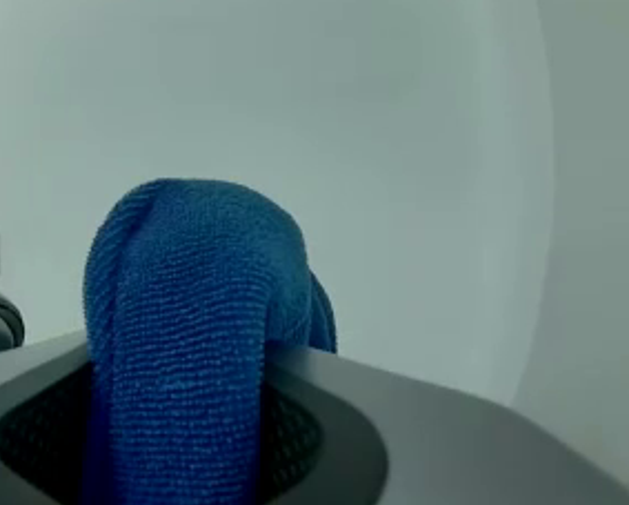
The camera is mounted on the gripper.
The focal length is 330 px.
If you stretched a string from pixel (12,143) straight to the cloth seen at (187,296), how long would it be (millimetres)?
About 716 mm.
Please give distance of pixel (194,243) from pixel (403,141). In millimetres, please.
About 313 mm.
Estimate the camera's range to the cloth seen at (187,296). In millimetres, please.
About 74 mm.
Is it the case that pixel (156,90) is closer to the camera than pixel (194,243)?
No.
Which one is more in the foreground, pixel (12,139) or pixel (403,141)?
Pixel (403,141).
So how far away from us is pixel (238,443) in this picture (millimetres)?
About 76 mm.
